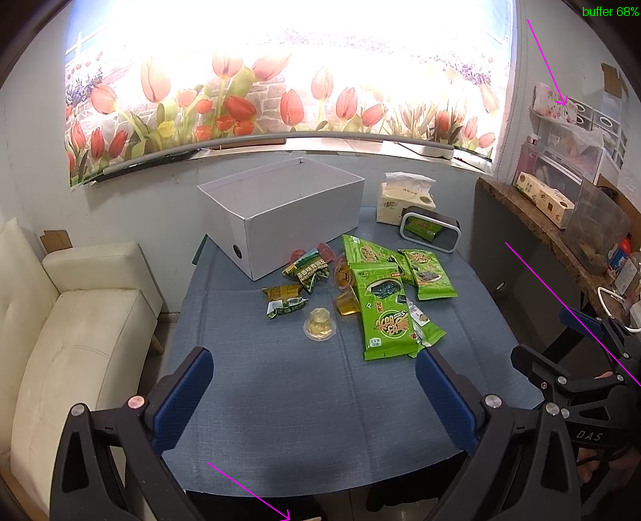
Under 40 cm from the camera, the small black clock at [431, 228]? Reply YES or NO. NO
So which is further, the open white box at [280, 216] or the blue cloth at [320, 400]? It's the open white box.
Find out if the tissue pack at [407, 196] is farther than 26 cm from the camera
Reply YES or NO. YES
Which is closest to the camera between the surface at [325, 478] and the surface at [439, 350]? The nearer one is the surface at [325, 478].
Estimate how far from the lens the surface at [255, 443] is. Depth: 22.5 cm.
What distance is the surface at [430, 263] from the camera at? About 44.6 cm from the camera.
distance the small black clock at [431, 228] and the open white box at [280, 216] approx 32.6 cm
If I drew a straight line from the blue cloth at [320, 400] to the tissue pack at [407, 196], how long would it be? The distance is about 47.3 cm.
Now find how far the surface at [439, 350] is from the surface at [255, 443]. They're about 28.0 cm apart.
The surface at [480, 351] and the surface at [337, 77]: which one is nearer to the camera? The surface at [480, 351] is the nearer one.
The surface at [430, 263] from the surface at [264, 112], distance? That's roughly 52.6 cm.
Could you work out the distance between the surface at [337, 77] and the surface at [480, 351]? Just about 67.1 cm.
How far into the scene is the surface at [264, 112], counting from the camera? Looks like 50.6 cm.
